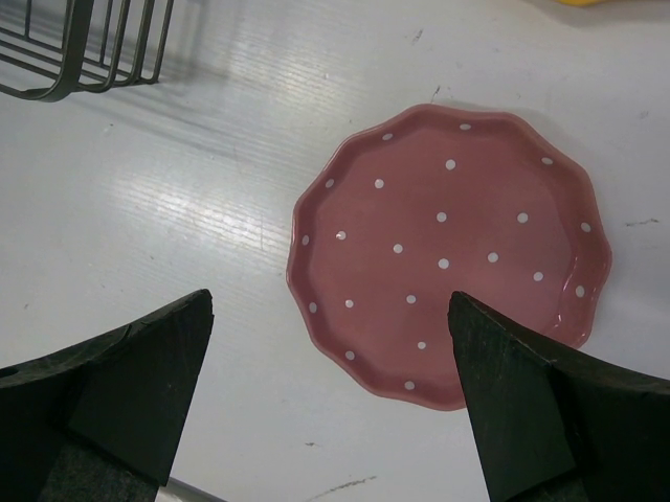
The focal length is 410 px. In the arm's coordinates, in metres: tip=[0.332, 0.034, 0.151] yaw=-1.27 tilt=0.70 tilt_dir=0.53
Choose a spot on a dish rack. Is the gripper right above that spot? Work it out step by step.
Dish rack: at (94, 46)
Going straight down, the gripper lands at: (375, 238)
Gap right in the image ≈ -0.200 m
Gap up in the image ≈ 0.131 m
Image right, in the arm's axes = (cos(yaw), sin(yaw)) = (cos(-1.27), sin(-1.27)) = (0.296, -0.955)
Image up, in the arm's axes = (-sin(yaw), cos(yaw)) = (0.955, 0.296)
Move = gap right × image right + gap up × image up = -0.200 × (0.296, -0.955) + 0.131 × (0.955, 0.296) = (0.066, 0.230) m
Goal = tip + move = (0.332, 0.034) + (0.066, 0.230) = (0.398, 0.264) m
Distance to move = √(0.066² + 0.230²) = 0.239 m
Lined up (within 0.02 m)? 0.239 ≥ 0.02, so no
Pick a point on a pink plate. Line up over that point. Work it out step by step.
Pink plate: at (441, 201)
Going straight down, the gripper lands at: (375, 238)
Gap right in the image ≈ 0.042 m
Gap up in the image ≈ 0.026 m
Image right, in the arm's axes = (cos(yaw), sin(yaw)) = (cos(-1.27), sin(-1.27)) = (0.296, -0.955)
Image up, in the arm's axes = (-sin(yaw), cos(yaw)) = (0.955, 0.296)
Move = gap right × image right + gap up × image up = 0.042 × (0.296, -0.955) + 0.026 × (0.955, 0.296) = (0.037, -0.032) m
Goal = tip + move = (0.332, 0.034) + (0.037, -0.032) = (0.369, 0.002) m
Distance to move = √(0.037² + (-0.032)²) = 0.049 m
Already lined up (within 0.02 m)? 0.049 ≥ 0.02, so no
